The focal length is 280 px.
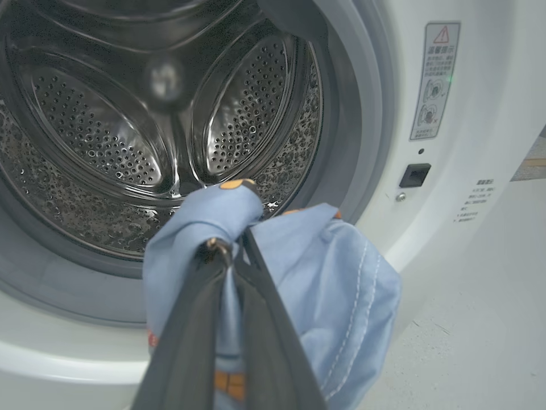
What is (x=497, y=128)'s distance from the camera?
22.9cm

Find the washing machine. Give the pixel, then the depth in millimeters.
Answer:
(443, 255), 318 millimeters

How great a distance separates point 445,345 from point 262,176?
0.56 metres

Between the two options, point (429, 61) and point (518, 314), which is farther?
point (518, 314)

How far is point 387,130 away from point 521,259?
41.70 inches

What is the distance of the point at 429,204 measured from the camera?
0.28m

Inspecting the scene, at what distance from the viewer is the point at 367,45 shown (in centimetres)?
17.1

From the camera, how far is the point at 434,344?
0.67 meters

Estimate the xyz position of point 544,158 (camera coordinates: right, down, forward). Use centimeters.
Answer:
(122.5, -21.2, 137.1)

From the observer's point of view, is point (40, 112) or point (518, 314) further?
point (518, 314)

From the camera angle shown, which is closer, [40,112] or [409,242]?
[409,242]

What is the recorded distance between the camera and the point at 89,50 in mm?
390

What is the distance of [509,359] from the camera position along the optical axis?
0.67 metres

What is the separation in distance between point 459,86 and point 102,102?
0.50 m

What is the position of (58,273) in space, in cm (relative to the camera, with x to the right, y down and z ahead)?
(-19.8, 6.4, 23.6)

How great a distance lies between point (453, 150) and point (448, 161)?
1.1 cm

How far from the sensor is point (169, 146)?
0.52 meters

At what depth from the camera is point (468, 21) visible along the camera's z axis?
18.2 centimetres
